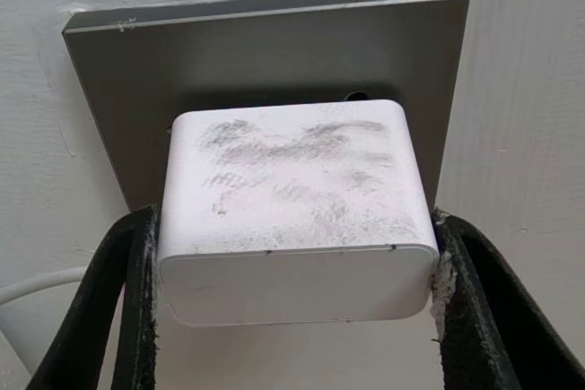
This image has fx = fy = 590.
For a 3 centimetres opening, is the adapter narrow enough? (Y/N)
N

Distance between the wall socket and the adapter please
Roughly is fine.
Between the wall socket and the adapter, the distance is 4 centimetres.

